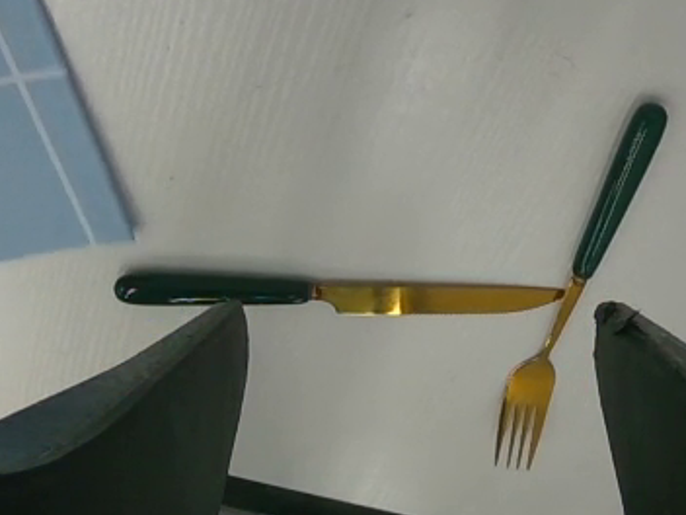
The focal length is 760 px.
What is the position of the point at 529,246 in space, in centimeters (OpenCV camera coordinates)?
(8.2, -0.5, 32.8)

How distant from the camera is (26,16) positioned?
0.915ft

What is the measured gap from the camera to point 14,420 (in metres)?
0.096

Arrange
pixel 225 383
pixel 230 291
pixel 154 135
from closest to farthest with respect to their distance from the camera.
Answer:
pixel 225 383, pixel 154 135, pixel 230 291

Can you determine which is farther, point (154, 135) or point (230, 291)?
point (230, 291)

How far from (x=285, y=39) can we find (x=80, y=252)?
0.420ft

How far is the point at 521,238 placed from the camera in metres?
0.326

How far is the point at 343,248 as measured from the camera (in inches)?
12.99

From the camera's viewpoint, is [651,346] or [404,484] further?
[404,484]

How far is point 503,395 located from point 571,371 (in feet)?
0.117

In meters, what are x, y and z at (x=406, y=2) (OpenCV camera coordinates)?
(0.023, -0.093, 0.273)

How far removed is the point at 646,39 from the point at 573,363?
160 millimetres

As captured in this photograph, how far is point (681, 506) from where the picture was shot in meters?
0.097

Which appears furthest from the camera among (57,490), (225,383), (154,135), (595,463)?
(595,463)

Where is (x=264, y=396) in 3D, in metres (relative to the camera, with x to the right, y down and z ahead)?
(-0.037, 0.067, 0.375)

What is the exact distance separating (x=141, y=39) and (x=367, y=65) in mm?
83

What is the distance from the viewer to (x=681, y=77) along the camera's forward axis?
0.936ft

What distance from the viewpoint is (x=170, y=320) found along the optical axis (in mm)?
350

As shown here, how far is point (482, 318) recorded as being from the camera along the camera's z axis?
349mm

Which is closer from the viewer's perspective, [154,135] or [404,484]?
[154,135]

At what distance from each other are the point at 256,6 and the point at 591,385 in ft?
0.782

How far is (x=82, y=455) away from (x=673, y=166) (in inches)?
11.18

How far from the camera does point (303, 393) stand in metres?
0.373
